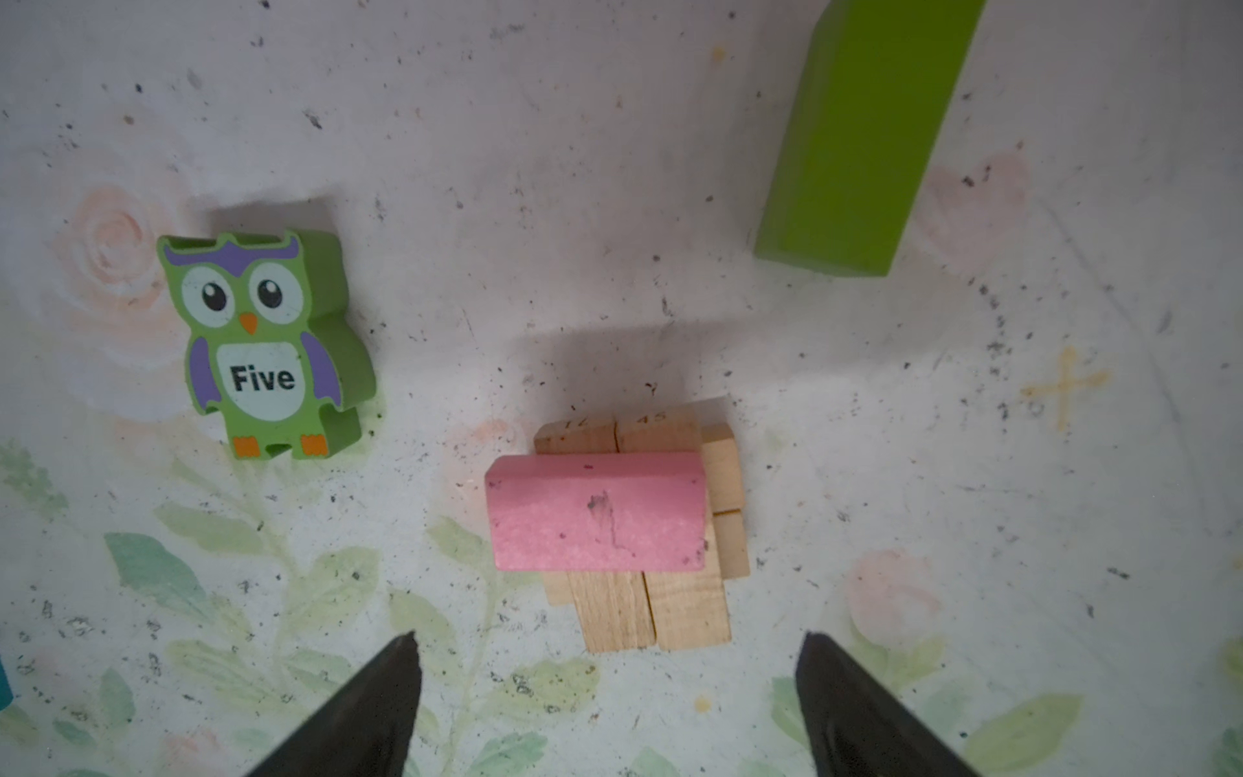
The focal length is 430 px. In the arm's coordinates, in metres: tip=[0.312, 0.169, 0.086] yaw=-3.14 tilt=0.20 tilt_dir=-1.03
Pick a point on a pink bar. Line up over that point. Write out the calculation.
Pink bar: at (596, 512)
Spot straight below the gripper: (615, 571)
Offset right in the picture ≈ -0.006 m
Offset up in the picture ≈ 0.017 m
Picture right, in the arm's axes = (cos(yaw), sin(yaw)) = (cos(-3.14), sin(-3.14)) = (-1.000, -0.002)
Picture up, in the arm's axes = (-sin(yaw), cos(yaw)) = (0.002, -1.000)
Move = offset right × picture right + offset up × picture up = -0.006 × (-1.000, -0.002) + 0.017 × (0.002, -1.000) = (0.006, -0.017) m
Target = tip + move = (0.312, 0.169) + (0.006, -0.017) = (0.318, 0.152) m
Length of the move = √(0.006² + (-0.017)²) = 0.018 m
Lined up to begin with (within 0.02 m)? 0.018 < 0.02, so yes
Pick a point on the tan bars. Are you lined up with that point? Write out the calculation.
Tan bars: at (619, 612)
Spot straight below the gripper: (615, 571)
Offset right in the picture ≈ 0.000 m
Offset up in the picture ≈ -0.026 m
Picture right, in the arm's axes = (cos(yaw), sin(yaw)) = (cos(-3.14), sin(-3.14)) = (-1.000, -0.002)
Picture up, in the arm's axes = (-sin(yaw), cos(yaw)) = (0.002, -1.000)
Move = offset right × picture right + offset up × picture up = 0.000 × (-1.000, -0.002) + (-0.026) × (0.002, -1.000) = (0.000, 0.026) m
Target = tip + move = (0.312, 0.169) + (0.000, 0.026) = (0.312, 0.195) m
Length of the move = √(0.000² + 0.026²) = 0.026 m
Lined up (within 0.02 m)? 0.026 ≥ 0.02, so no
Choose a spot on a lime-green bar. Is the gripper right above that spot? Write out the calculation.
Lime-green bar: at (855, 147)
Spot straight below the gripper: (615, 571)
Offset right in the picture ≈ 0.055 m
Offset up in the picture ≈ 0.103 m
Picture right, in the arm's axes = (cos(yaw), sin(yaw)) = (cos(-3.14), sin(-3.14)) = (-1.000, -0.002)
Picture up, in the arm's axes = (-sin(yaw), cos(yaw)) = (0.002, -1.000)
Move = offset right × picture right + offset up × picture up = 0.055 × (-1.000, -0.002) + 0.103 × (0.002, -1.000) = (-0.055, -0.103) m
Target = tip + move = (0.312, 0.169) + (-0.055, -0.103) = (0.257, 0.066) m
Length of the move = √((-0.055)² + (-0.103)²) = 0.117 m
Lined up (within 0.02 m)? 0.117 ≥ 0.02, so no
